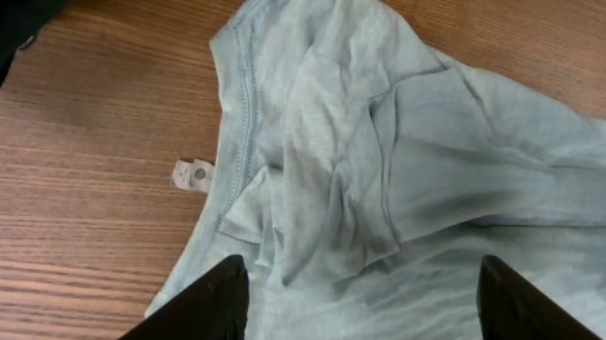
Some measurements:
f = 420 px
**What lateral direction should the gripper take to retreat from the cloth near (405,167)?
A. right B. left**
B. left

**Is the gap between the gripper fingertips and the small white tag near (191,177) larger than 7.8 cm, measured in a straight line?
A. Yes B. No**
A. Yes

